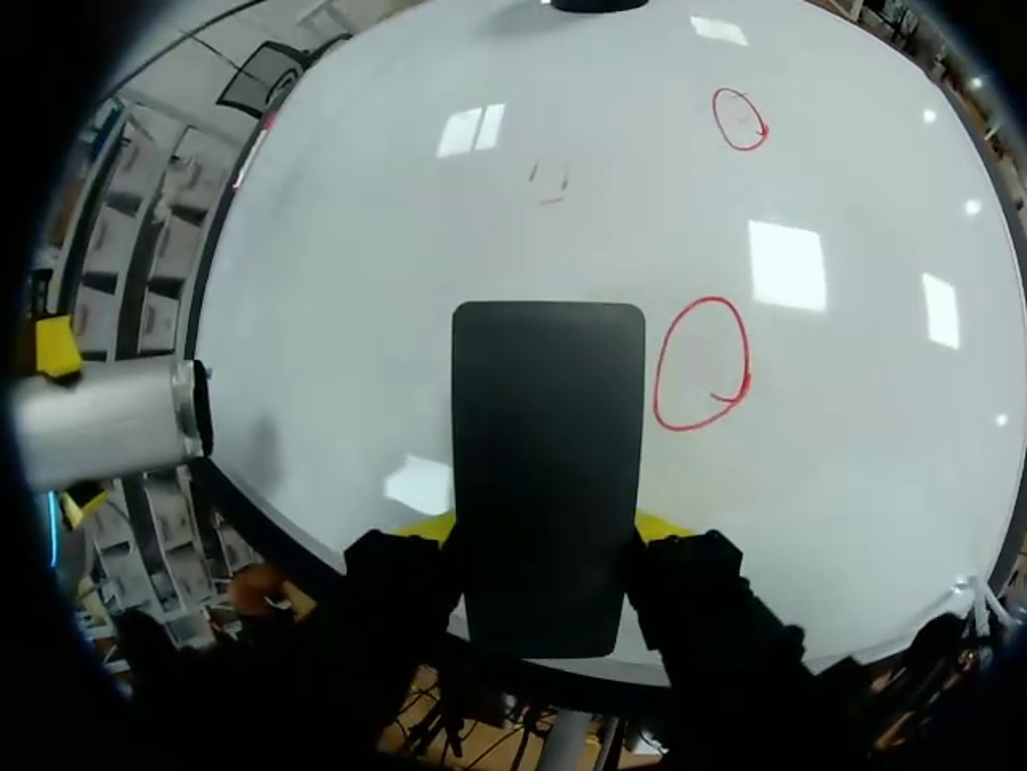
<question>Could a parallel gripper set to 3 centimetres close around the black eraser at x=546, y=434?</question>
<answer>No.</answer>
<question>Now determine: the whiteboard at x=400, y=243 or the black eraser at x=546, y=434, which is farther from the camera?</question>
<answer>The whiteboard.</answer>
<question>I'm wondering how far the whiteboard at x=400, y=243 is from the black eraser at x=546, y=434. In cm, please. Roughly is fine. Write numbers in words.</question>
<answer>Fourteen centimetres.</answer>
